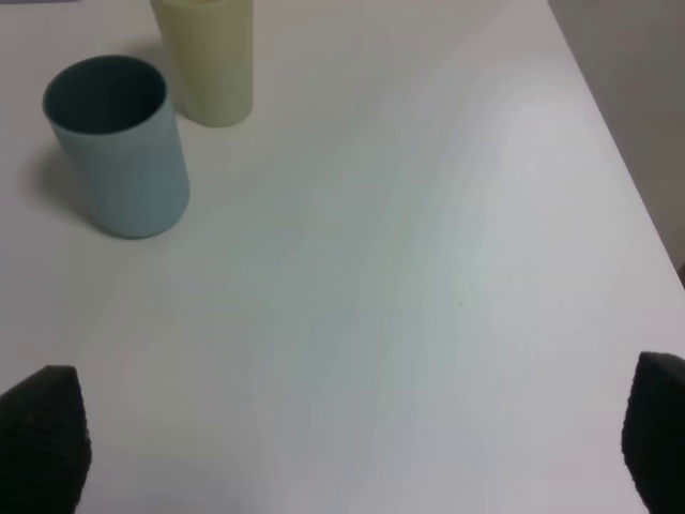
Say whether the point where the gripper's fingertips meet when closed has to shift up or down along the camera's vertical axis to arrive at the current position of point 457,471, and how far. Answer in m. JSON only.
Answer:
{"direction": "down", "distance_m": 0.082}

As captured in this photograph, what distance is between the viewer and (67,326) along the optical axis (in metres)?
0.391

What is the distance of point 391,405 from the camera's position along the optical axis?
0.367 m

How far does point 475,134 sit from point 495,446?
248 millimetres

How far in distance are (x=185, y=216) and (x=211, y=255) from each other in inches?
1.53

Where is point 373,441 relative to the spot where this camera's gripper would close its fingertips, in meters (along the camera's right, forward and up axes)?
(0.014, 0.235, -0.068)

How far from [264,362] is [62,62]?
0.327 m

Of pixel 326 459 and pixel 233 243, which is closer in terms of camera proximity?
pixel 326 459

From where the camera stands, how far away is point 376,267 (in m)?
0.424

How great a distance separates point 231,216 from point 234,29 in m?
0.122

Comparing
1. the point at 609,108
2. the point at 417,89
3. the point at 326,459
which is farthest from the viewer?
the point at 609,108

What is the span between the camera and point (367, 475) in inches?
13.53

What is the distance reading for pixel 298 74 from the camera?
0.536 metres

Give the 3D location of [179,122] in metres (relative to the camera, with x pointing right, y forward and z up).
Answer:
(-0.123, 0.498, 0.106)

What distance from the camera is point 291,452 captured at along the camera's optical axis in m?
0.350

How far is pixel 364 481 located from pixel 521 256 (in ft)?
0.608

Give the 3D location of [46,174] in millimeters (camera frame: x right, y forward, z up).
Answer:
(-208, 462, 62)

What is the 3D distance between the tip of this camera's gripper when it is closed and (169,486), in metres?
0.252

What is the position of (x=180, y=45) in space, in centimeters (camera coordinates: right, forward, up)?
(-10.4, 42.4, 14.0)

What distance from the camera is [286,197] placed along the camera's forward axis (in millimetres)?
457

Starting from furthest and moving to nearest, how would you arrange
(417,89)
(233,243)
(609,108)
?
(609,108) → (417,89) → (233,243)

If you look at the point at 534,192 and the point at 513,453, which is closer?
the point at 513,453

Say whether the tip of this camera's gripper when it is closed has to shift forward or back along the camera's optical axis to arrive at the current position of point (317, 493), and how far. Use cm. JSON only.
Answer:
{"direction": "forward", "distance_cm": 21.8}

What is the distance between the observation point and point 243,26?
16.84 inches

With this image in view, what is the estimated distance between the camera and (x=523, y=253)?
1.426 ft

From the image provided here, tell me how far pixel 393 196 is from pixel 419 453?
186mm

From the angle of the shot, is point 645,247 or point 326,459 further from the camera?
point 645,247
